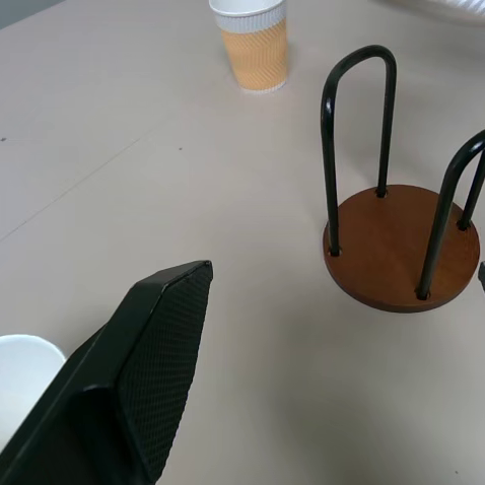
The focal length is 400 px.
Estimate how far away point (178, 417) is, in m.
0.080
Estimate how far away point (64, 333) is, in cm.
26.1
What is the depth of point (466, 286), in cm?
24.6
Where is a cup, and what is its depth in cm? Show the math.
Position in the image: (252, 24)
Opposite edges: (225, 46), (286, 46)
Size in the image = 286 - 225 = 61 px
Real size: about 5.8 cm
Depth = focal length * real size / size in the image = 400 * 5.8 / 61 = 38.0 cm
